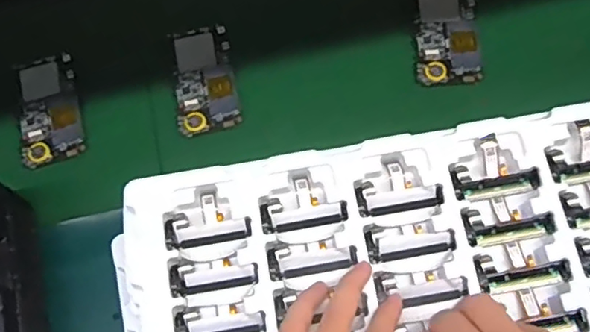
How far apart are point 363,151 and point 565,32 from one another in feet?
0.955

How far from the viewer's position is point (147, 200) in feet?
1.464

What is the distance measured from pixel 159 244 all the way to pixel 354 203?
0.516 ft

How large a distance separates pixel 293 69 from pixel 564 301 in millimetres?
335

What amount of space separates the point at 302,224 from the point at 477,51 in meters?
0.280

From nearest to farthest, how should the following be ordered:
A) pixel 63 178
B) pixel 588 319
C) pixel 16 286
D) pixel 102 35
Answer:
pixel 588 319 < pixel 16 286 < pixel 63 178 < pixel 102 35

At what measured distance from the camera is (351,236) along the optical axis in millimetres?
432

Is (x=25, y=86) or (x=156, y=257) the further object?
(x=25, y=86)

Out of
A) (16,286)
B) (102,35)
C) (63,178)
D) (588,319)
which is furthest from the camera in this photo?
(102,35)

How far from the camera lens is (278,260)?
0.433m

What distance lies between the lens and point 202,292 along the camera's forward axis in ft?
1.407

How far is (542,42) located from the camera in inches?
23.30

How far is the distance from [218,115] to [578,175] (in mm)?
330

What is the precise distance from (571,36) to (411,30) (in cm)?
16.2

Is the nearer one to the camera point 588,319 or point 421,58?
point 588,319

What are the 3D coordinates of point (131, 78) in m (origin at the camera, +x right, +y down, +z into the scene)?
(-0.173, -0.090, 0.598)

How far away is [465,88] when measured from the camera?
0.573m

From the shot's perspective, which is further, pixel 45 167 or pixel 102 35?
pixel 102 35

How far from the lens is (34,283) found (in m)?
0.486

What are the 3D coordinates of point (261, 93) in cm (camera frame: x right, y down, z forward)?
(-3.5, -7.2, 58.1)

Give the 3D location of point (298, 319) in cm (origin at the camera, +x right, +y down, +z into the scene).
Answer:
(0.2, 11.1, 39.4)

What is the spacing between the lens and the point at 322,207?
45.0cm

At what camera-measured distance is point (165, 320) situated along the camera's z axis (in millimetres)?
412
